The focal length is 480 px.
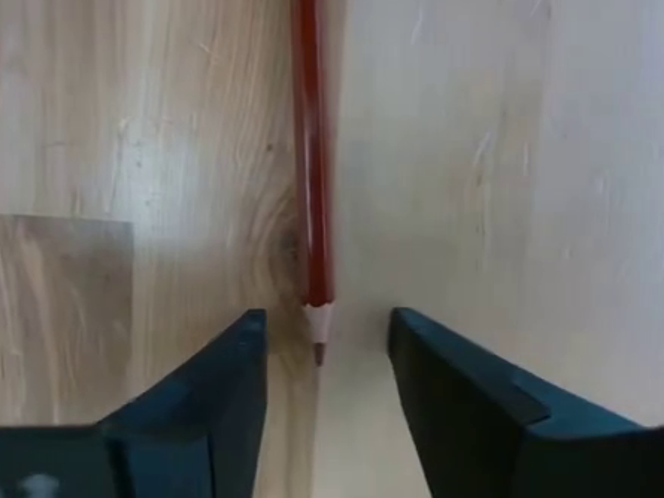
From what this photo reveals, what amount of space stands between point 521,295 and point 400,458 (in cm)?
4.6

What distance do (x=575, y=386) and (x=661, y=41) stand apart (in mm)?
76

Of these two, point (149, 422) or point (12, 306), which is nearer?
point (149, 422)

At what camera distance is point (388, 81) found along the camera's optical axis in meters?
0.102

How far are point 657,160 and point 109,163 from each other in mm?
117

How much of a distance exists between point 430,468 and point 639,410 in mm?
60

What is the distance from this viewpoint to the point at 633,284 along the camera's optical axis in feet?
0.372

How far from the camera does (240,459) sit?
7.4cm

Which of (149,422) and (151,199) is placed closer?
(149,422)

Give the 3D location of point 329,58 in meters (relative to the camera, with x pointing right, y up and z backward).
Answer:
(-0.001, 0.040, -0.101)

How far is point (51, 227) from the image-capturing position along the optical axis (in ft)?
0.326

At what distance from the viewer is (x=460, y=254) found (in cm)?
10.9

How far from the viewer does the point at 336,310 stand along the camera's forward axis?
0.108m

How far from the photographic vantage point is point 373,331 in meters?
0.109

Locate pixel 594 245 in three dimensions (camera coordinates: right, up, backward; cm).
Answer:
(5.7, 0.1, -11.1)

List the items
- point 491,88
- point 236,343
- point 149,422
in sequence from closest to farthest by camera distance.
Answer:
1. point 149,422
2. point 236,343
3. point 491,88

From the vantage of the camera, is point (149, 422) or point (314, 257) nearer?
point (149, 422)

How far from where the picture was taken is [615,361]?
115 millimetres

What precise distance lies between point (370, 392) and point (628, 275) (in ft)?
0.206

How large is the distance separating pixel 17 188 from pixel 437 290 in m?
0.094

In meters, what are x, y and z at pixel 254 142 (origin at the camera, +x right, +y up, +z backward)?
(-0.017, 0.023, -0.101)

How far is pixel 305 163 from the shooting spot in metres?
0.102

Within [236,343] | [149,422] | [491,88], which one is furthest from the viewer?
[491,88]
